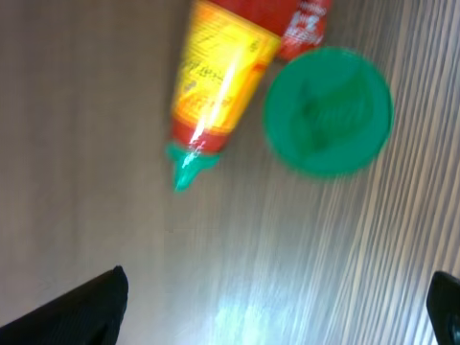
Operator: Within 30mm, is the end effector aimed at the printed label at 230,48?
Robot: No.
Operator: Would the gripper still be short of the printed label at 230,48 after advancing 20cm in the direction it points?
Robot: No.
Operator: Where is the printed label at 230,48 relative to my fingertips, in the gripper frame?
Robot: Left: 29mm, up: 61mm and forward: 128mm.
